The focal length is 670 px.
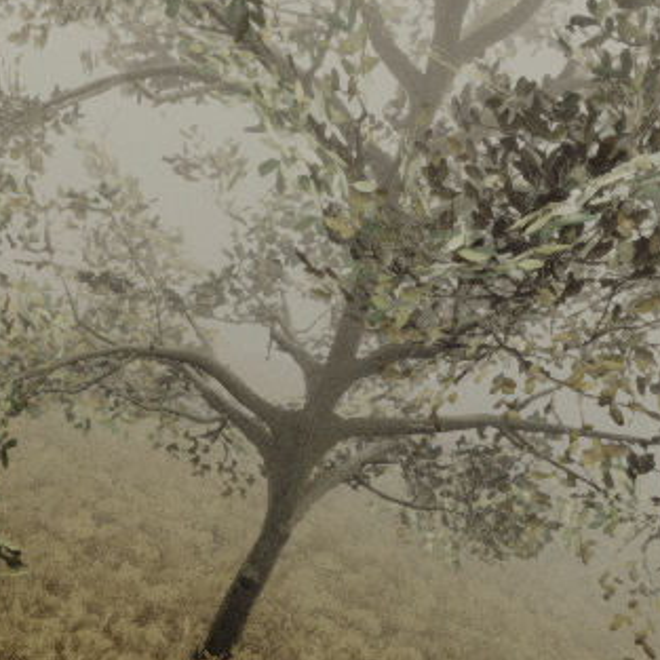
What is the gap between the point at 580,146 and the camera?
4.72 meters

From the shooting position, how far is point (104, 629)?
880cm

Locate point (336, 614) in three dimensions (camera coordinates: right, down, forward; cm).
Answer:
(8, 504, 1152)

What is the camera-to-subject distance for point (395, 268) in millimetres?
5325

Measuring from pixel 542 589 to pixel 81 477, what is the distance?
1201cm

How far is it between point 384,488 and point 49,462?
1344cm

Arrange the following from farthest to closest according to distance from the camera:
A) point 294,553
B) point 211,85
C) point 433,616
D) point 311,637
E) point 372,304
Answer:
point 294,553 → point 433,616 → point 311,637 → point 211,85 → point 372,304

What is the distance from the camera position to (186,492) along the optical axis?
15047 mm

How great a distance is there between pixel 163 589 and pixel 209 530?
4283mm

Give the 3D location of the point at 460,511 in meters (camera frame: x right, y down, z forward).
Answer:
(1.96, 2.88, 10.73)

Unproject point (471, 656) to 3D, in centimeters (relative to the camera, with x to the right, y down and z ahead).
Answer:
(247, 591, 1208)

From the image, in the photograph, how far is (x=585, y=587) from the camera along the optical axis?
809 inches

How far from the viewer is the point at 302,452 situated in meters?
8.76

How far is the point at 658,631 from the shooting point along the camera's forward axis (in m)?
18.5

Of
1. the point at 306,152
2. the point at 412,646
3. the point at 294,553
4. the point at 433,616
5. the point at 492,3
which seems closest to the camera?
the point at 306,152

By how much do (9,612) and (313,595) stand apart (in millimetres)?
5142

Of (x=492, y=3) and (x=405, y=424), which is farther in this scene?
(x=492, y=3)

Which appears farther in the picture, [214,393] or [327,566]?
[327,566]

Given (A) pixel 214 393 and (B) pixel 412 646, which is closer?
(A) pixel 214 393

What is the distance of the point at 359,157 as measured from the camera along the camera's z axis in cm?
701

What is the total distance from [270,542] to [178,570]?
3.32m

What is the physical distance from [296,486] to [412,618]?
16.6 ft

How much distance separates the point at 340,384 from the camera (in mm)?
8815
